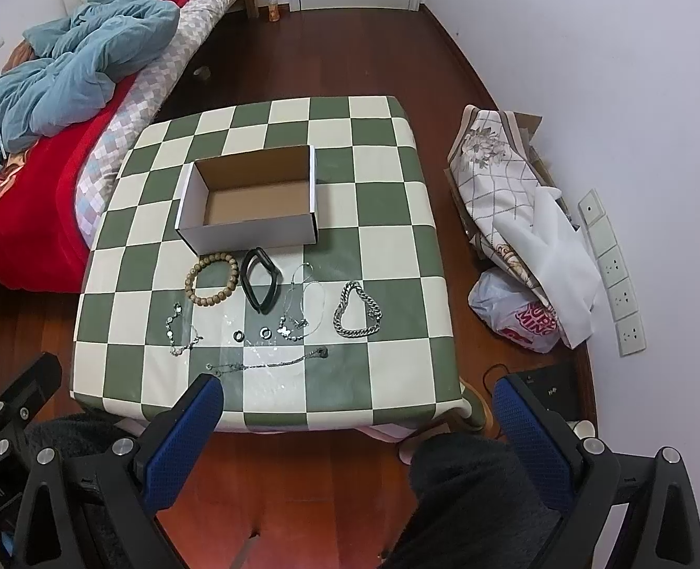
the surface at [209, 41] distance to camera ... 152.4 cm
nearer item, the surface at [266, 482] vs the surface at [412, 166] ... the surface at [412, 166]
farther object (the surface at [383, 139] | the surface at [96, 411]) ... the surface at [383, 139]
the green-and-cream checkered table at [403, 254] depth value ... 42.9 cm
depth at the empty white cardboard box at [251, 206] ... 45.6 cm
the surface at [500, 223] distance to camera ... 72.3 cm
